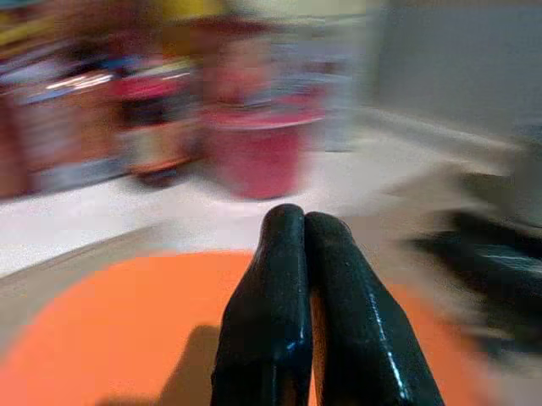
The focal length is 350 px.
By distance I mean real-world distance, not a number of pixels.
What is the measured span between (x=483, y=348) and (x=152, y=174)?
1.040 feet

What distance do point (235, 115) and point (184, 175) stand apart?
10.9cm

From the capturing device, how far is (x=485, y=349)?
19.1cm

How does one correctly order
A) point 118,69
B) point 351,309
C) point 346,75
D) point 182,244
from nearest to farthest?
1. point 351,309
2. point 182,244
3. point 118,69
4. point 346,75

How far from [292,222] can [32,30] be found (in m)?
0.334

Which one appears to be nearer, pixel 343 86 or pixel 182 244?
pixel 182 244

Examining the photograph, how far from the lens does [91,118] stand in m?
0.341

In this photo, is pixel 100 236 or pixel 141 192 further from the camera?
pixel 141 192

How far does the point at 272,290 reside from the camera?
0.063 m

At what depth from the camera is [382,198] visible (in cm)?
36.1

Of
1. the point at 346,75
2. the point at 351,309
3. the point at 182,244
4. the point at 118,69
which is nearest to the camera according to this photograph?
the point at 351,309

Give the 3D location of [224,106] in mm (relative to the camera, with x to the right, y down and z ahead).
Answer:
(-50, -95, 346)

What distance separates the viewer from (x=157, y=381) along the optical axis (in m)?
0.165

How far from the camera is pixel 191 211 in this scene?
334 mm

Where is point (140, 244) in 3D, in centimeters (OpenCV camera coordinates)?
(-11.0, 3.5, 28.0)

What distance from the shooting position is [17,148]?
0.317m

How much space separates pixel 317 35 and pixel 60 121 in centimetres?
28.6

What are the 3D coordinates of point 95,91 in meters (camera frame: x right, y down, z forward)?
(-0.175, -0.107, 0.331)

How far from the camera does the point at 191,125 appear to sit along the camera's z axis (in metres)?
0.339

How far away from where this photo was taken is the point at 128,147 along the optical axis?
33.7 centimetres

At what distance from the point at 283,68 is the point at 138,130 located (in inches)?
7.58

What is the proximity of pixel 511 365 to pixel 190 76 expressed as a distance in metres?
0.354

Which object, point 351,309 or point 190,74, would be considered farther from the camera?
point 190,74
